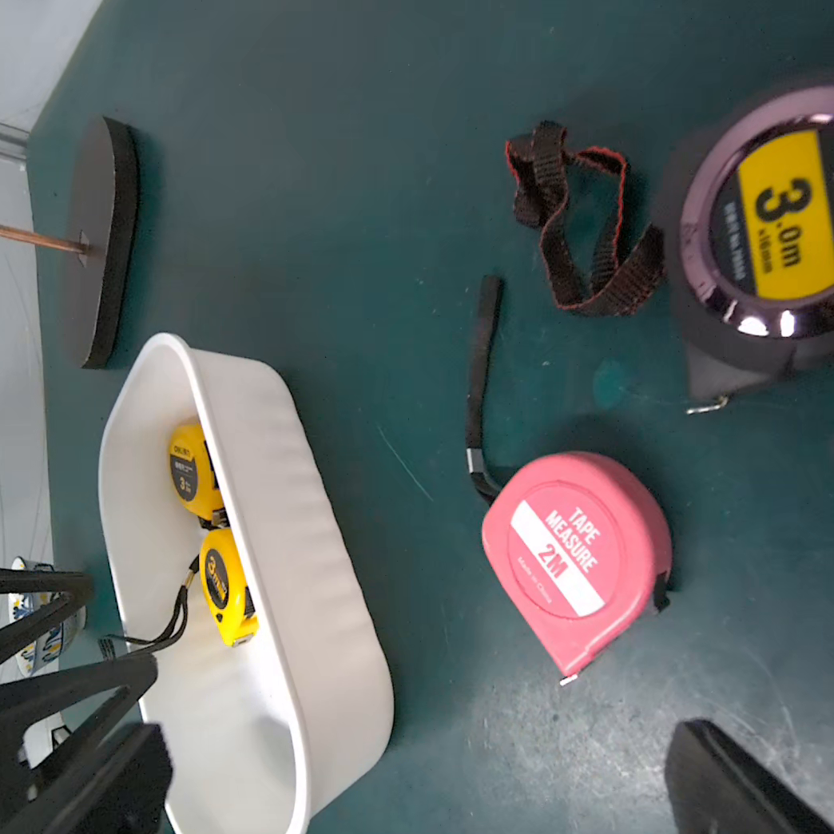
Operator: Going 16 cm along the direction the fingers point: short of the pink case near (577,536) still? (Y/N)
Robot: N
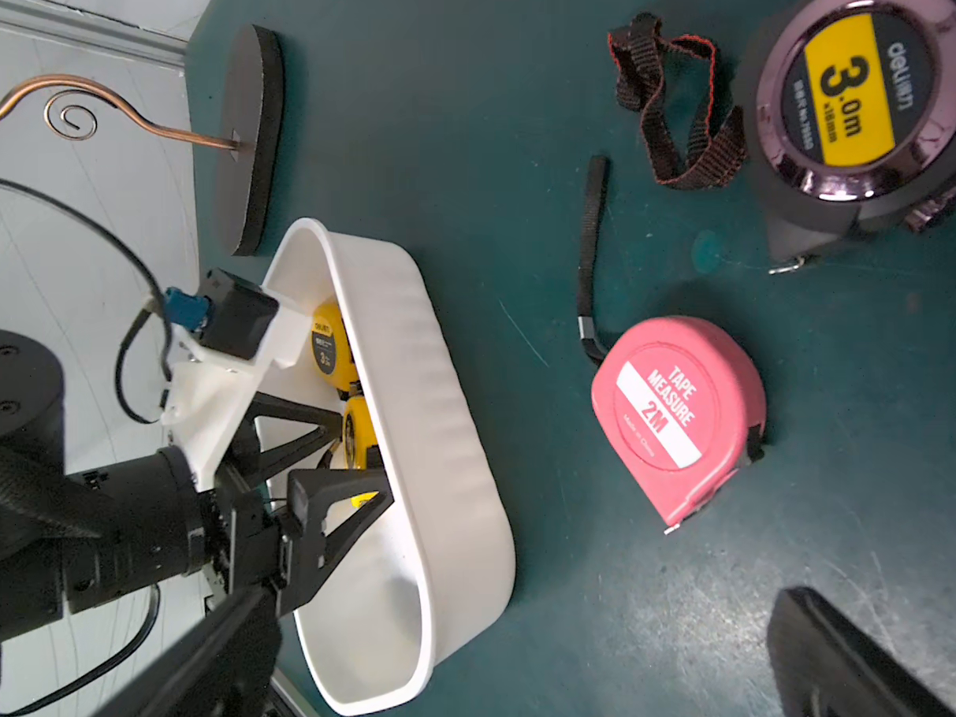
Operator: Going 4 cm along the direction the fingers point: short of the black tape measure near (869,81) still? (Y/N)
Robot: Y
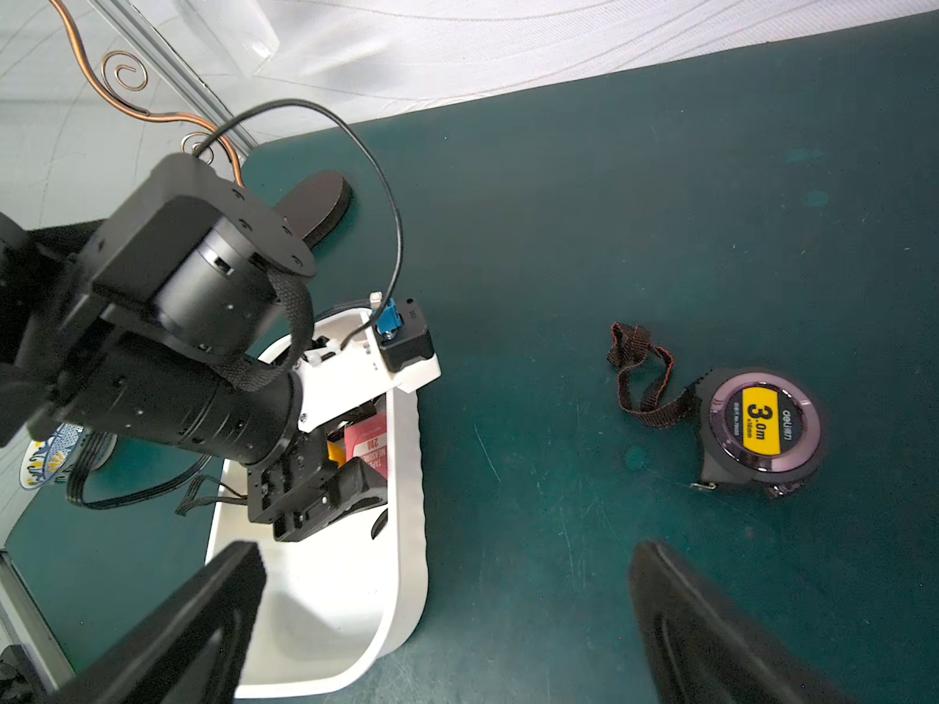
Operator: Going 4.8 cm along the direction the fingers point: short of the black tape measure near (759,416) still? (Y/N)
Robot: Y
